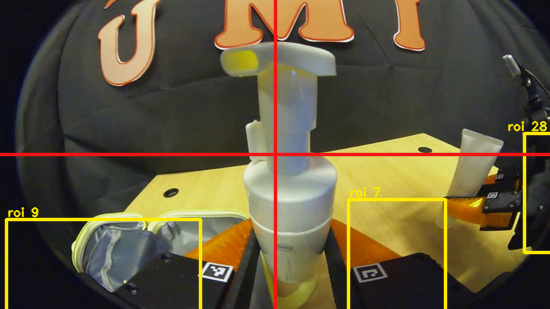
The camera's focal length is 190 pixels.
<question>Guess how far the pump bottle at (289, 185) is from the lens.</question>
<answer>3.4 in</answer>
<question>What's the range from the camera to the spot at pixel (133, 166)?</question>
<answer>23.5 in</answer>
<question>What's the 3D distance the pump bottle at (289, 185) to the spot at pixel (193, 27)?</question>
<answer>21.0 in</answer>
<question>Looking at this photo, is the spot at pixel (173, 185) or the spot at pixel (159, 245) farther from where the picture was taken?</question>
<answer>the spot at pixel (173, 185)</answer>
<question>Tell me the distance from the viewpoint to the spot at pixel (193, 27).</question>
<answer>13.9 in</answer>
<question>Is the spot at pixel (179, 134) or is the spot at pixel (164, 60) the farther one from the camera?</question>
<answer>the spot at pixel (179, 134)</answer>
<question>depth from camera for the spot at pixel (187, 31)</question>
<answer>14.2 in</answer>
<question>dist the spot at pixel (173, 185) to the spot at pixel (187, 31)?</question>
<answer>21.5 in</answer>
